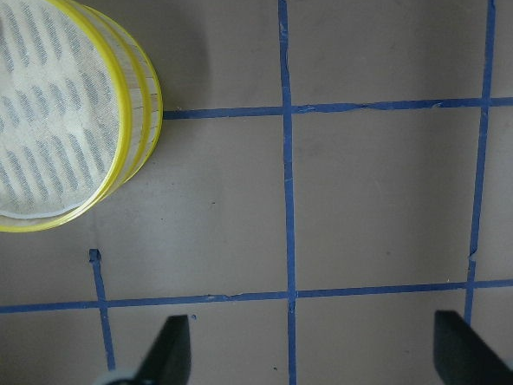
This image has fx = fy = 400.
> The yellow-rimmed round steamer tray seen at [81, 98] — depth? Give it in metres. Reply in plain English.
Seen from the camera, the yellow-rimmed round steamer tray seen at [81, 98] lies at a depth of 0.379 m.
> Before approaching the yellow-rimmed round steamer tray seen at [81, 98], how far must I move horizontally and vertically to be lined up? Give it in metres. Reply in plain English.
Pointing the fingers straight at the yellow-rimmed round steamer tray seen at [81, 98] calls for a shift of 0.198 m to the left and 0.107 m up.
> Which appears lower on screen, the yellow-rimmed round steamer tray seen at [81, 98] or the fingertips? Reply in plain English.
The fingertips are lower in the image.
